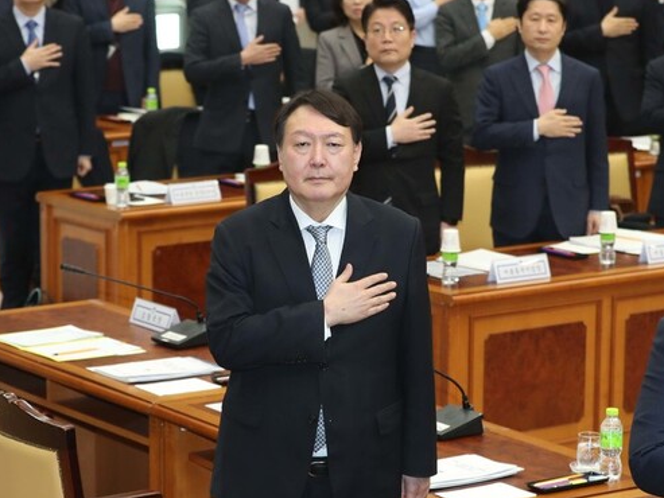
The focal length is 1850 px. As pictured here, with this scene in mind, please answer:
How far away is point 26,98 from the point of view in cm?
752

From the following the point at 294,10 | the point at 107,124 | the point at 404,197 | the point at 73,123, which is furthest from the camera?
the point at 294,10

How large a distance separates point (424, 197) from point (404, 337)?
3022mm

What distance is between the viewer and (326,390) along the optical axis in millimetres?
3450

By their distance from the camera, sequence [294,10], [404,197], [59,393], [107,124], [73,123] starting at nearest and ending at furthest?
[59,393] → [404,197] → [73,123] → [107,124] → [294,10]

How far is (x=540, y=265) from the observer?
19.2ft

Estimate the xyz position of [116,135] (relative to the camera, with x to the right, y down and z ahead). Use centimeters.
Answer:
(-104, -55, 895)

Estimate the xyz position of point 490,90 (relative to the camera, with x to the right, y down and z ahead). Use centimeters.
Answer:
(57, -57, 666)

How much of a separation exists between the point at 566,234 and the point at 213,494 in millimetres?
3315

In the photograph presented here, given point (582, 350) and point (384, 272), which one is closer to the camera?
point (384, 272)

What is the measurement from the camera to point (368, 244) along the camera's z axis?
11.5ft

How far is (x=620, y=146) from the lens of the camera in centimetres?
782

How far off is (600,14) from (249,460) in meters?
7.18

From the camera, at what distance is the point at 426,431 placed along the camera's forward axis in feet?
11.6

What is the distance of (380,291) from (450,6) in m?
6.36

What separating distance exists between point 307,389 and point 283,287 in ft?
0.65

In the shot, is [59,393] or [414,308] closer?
[414,308]

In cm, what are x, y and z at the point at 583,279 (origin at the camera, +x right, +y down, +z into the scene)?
(80, 10, 589)

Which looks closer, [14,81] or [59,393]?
[59,393]

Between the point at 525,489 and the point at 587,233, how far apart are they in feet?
9.68

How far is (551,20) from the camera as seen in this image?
652 centimetres

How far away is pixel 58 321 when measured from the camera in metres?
5.41

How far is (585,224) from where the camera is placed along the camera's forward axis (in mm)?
6662
